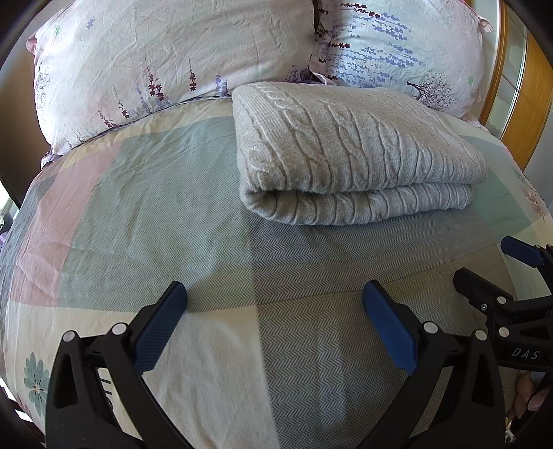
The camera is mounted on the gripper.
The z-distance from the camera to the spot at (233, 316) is 103 mm.
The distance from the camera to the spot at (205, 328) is 98 mm.
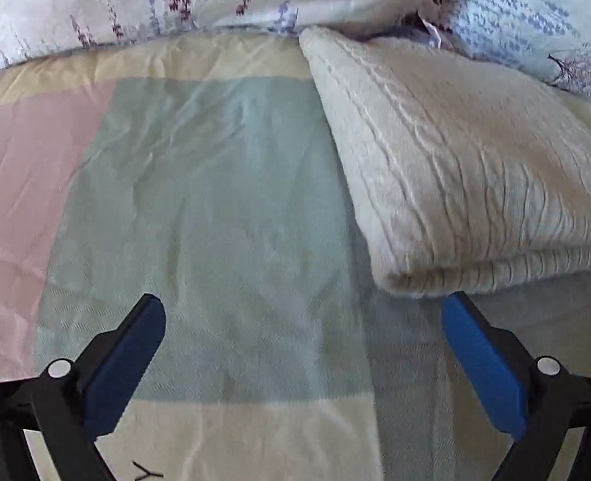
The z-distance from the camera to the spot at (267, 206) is 192 mm.
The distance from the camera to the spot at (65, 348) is 138 mm.
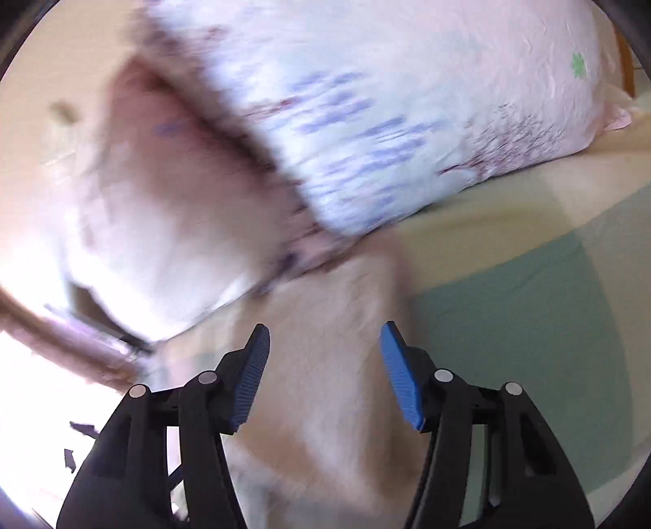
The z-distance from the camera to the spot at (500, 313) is 139 mm.
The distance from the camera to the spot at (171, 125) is 190 mm.
